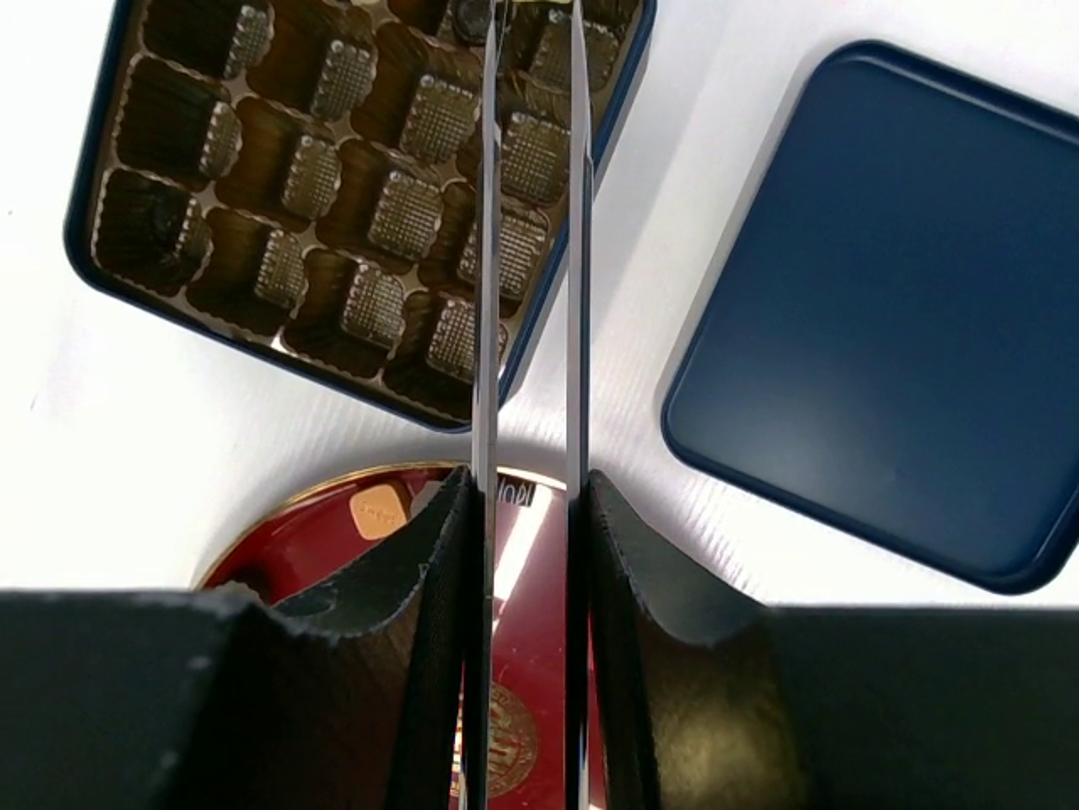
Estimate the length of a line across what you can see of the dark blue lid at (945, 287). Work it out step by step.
Physical span ~ 19.0 cm
Edge pixels: (846, 529), (1023, 100)
Apparent span = sqrt((1023 - 846)**2 + (529 - 100)**2) = 464 px
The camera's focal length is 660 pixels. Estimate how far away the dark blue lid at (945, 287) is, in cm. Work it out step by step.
Depth = focal length * physical span / apparent span = 660 * 19.0 / 464 = 27.0 cm
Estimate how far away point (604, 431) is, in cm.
30.2
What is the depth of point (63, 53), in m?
0.298
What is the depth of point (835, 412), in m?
0.289
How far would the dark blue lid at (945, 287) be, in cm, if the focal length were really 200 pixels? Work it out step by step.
Depth = focal length * physical span / apparent span = 200 * 19.0 / 464 = 8.2 cm
